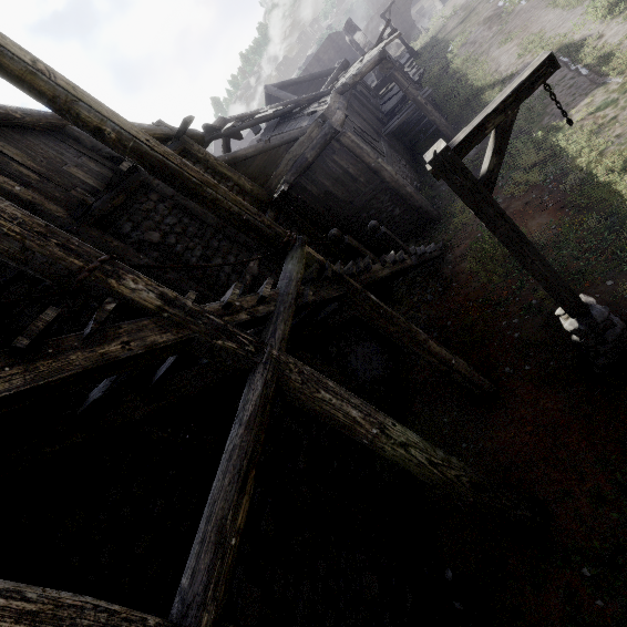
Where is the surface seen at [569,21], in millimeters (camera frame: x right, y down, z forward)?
(9903, -11251, 12918)

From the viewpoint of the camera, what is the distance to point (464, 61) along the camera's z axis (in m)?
20.0

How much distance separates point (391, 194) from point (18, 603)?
1297 centimetres

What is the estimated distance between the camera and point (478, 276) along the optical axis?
9.59 meters

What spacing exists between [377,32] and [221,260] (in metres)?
84.8

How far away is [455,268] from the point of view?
1046 centimetres

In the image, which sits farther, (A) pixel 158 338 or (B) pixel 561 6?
(B) pixel 561 6

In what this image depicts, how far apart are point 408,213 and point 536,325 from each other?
695 cm

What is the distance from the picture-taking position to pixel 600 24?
1125cm

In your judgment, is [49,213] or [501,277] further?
[501,277]

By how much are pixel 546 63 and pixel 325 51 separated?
186ft

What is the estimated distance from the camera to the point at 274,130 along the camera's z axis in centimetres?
1286

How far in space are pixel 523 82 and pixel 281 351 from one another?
3.81 metres

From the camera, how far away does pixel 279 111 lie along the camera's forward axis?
12.4 metres

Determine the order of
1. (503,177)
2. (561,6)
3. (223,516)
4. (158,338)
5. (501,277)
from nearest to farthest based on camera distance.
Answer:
(223,516) → (158,338) → (501,277) → (503,177) → (561,6)

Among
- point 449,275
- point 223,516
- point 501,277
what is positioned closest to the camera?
point 223,516

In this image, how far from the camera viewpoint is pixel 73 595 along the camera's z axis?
6.60 ft

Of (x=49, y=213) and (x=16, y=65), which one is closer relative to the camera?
(x=16, y=65)

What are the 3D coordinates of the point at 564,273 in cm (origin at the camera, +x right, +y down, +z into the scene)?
(548, -89, 745)

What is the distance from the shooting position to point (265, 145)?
1233 cm

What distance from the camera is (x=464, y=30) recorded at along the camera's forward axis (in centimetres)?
2341

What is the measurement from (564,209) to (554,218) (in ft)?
0.95

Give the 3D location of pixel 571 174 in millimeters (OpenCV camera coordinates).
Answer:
(6591, -3553, 8659)
